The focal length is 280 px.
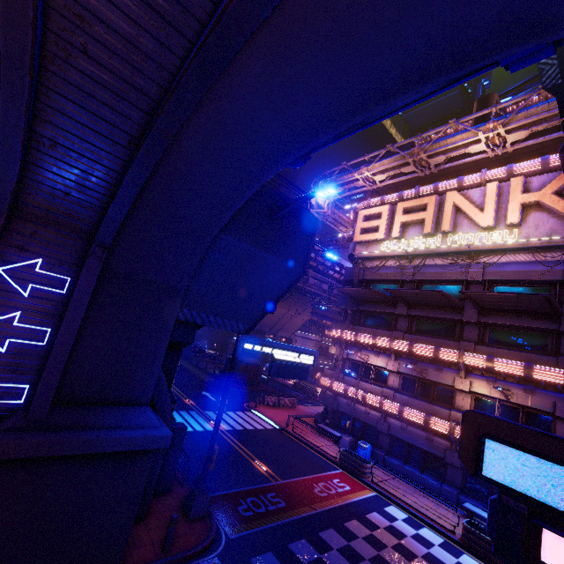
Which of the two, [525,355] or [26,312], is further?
[525,355]

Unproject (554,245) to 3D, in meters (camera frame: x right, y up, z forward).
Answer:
(16.41, 2.20, 16.97)

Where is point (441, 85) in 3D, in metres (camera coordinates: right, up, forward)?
(2.86, 3.55, 5.08)

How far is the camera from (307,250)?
13.0 m

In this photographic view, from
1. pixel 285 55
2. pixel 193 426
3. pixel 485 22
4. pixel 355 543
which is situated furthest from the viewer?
pixel 193 426

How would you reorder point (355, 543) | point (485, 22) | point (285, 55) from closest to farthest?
point (485, 22)
point (285, 55)
point (355, 543)

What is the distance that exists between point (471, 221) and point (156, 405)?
909 inches

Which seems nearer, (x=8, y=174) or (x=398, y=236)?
(x=8, y=174)

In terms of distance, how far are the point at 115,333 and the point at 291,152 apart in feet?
23.4

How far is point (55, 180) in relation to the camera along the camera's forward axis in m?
6.55

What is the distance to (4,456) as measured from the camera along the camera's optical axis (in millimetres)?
6414

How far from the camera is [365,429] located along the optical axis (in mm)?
23719

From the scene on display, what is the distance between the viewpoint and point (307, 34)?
4117mm

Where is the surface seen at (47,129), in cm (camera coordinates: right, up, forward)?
(-470, 306, 564)

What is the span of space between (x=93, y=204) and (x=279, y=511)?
578 inches

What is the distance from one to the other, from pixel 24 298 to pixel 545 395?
24.0 metres

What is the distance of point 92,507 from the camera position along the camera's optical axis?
7.72m

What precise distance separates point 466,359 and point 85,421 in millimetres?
20765

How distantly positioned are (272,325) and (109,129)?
35.5 m

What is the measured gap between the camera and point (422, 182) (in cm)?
2945

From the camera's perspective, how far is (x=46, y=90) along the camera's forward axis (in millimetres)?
5004

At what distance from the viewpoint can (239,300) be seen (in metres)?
13.0
